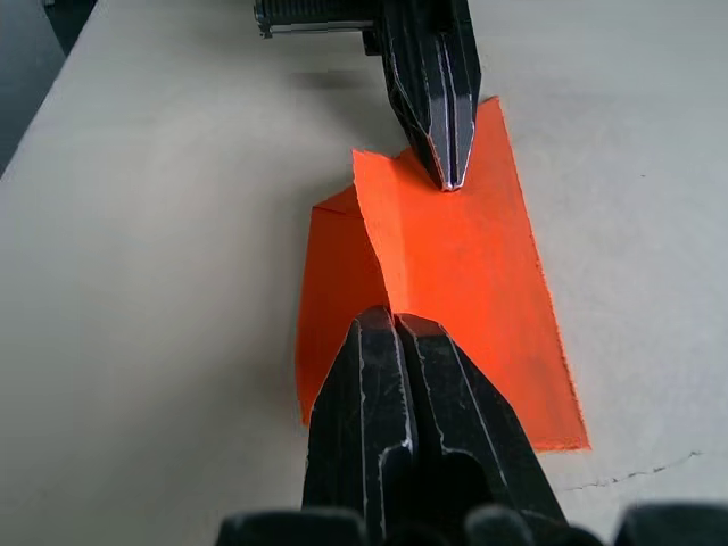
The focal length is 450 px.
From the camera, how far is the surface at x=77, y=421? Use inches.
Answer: 4.0 inches
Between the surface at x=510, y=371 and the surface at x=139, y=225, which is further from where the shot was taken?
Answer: the surface at x=139, y=225
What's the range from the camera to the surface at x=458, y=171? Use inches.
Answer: 5.9 inches
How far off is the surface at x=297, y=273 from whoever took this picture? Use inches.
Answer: 5.1 inches
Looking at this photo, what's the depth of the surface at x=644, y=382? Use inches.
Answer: 4.5 inches
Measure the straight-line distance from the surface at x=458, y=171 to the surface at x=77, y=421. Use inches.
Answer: 5.1 inches
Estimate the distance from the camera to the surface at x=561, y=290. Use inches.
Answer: 5.1 inches
